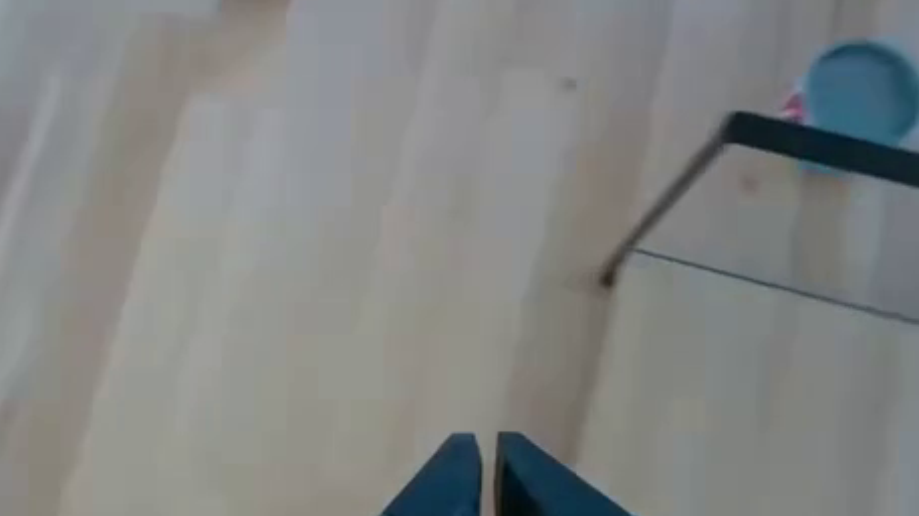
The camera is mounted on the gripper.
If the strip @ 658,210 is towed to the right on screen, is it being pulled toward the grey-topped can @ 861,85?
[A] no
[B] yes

B

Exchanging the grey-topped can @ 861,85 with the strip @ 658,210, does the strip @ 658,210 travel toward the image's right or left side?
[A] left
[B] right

B

